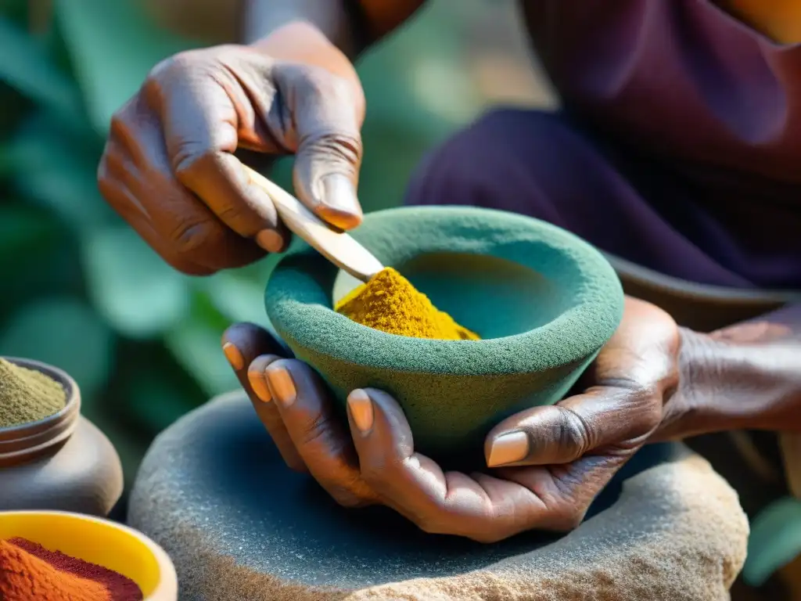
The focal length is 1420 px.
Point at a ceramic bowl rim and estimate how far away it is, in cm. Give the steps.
Position in the image: (447, 349)
Edges: (272, 323), (621, 306)
Apparent size = √((621 - 272)² + (323 - 306)²) = 349 px
True size ≈ 13.8 cm
Distance = focal length × true size / apparent size = 1420 × 13.8 / 349 = 56.1 cm
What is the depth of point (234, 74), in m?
0.673
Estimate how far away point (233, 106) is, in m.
0.657
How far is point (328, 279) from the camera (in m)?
0.638
